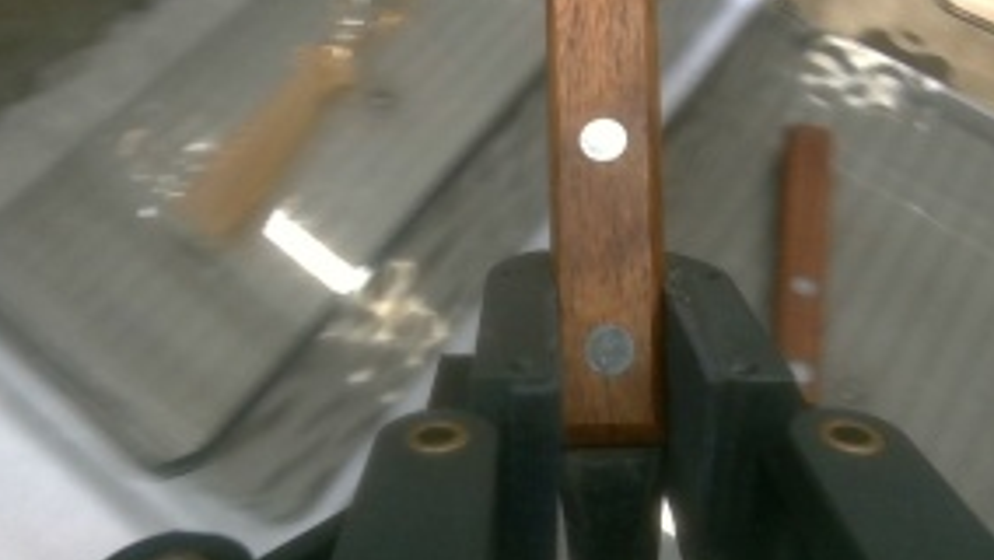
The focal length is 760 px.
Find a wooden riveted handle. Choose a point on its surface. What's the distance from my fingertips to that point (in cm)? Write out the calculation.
Where the fingertips would meet: at (594, 307), depth ≈ 11.2 cm
Wooden riveted handle: at (229, 194), depth ≈ 24.3 cm
Forward = object depth − fingertip depth = 24.3 − 11.2 = 13.1 cm
Right of the fingertips ≈ -10.7 cm
Down from the fingertips ≈ -2.8 cm
Distance = √(forward² + right² + down²) = √(13.1² + (-10.7)² + (-2.8)²) = 17.1 cm
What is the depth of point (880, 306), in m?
0.242
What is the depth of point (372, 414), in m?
0.220
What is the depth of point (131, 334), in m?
0.231
